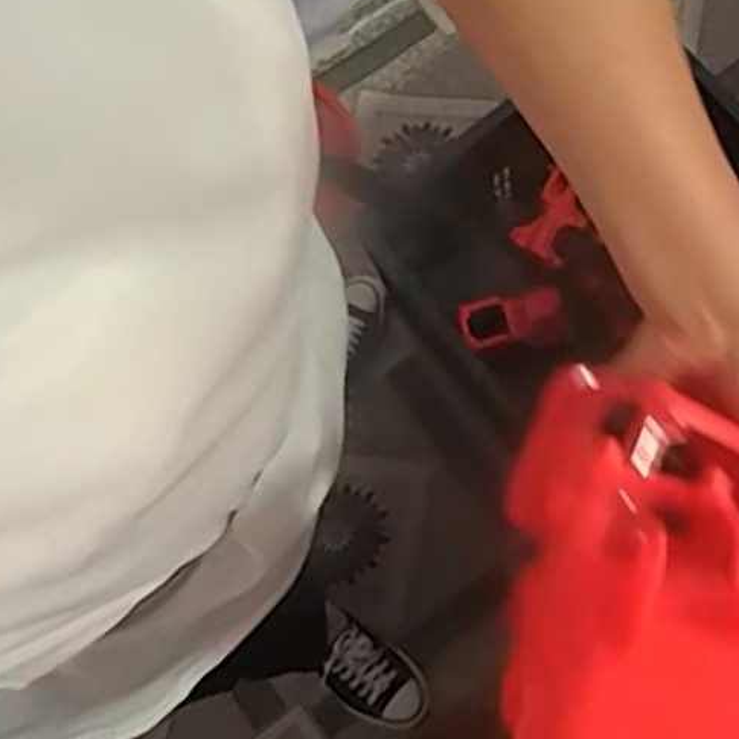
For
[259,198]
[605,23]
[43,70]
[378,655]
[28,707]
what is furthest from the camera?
[378,655]

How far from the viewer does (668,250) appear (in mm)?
363

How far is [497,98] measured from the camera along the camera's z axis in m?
1.500

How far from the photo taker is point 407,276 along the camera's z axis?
3.662 feet

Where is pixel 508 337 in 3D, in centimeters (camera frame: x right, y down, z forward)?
(19.0, -4.4, 128.9)

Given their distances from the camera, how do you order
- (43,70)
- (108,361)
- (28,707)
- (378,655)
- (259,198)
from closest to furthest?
(43,70) → (108,361) → (259,198) → (28,707) → (378,655)

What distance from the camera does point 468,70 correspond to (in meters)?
1.487

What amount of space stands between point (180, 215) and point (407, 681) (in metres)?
1.149

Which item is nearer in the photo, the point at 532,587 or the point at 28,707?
the point at 532,587

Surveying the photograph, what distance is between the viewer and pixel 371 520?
140.5 centimetres

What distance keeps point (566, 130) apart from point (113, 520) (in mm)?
210

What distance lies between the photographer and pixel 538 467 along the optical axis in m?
0.435

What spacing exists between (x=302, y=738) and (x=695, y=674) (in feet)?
3.923

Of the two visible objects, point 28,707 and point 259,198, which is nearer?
point 259,198

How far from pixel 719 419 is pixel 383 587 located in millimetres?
1047

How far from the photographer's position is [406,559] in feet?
4.562

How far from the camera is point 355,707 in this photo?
4.244 ft

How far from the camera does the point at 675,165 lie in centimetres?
34.8

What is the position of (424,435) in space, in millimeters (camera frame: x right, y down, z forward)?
(84, 95, 1422)

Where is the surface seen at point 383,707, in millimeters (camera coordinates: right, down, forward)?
(23, 437, 1283)

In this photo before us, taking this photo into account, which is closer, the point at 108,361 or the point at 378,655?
the point at 108,361

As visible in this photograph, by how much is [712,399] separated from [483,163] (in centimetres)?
107.2

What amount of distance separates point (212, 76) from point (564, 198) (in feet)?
3.898
